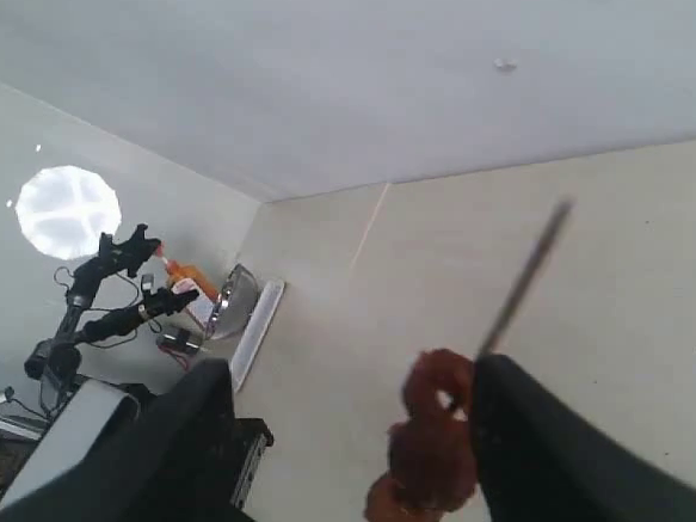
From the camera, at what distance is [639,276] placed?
1.295 feet

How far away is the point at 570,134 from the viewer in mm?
479

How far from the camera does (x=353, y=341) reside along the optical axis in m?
0.79

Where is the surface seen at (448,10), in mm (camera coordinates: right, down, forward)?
(65, -163, 378)

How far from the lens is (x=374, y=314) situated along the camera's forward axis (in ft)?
2.52

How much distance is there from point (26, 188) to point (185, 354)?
2.290 feet

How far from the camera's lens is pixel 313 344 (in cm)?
93.6

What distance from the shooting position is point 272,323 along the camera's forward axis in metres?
1.21

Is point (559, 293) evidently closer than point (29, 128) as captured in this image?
Yes

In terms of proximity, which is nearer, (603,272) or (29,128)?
(603,272)

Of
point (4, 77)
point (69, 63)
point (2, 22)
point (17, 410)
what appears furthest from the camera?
point (4, 77)

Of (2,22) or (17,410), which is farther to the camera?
(17,410)

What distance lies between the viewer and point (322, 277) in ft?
3.40

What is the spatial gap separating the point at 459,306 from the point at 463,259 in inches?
2.16

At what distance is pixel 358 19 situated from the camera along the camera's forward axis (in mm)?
443

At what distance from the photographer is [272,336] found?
3.858 feet

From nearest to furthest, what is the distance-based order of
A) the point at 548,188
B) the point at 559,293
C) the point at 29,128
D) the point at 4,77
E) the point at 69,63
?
the point at 559,293
the point at 548,188
the point at 69,63
the point at 4,77
the point at 29,128

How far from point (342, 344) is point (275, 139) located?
0.38 m

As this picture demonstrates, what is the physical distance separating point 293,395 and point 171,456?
2.819 ft

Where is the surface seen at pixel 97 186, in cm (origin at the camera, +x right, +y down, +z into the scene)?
(-76.2, -22.6, 179.1)

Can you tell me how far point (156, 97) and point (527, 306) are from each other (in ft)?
2.72

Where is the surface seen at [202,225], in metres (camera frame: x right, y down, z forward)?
(-0.476, -0.117, 1.919)

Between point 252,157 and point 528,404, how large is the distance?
1.20 meters
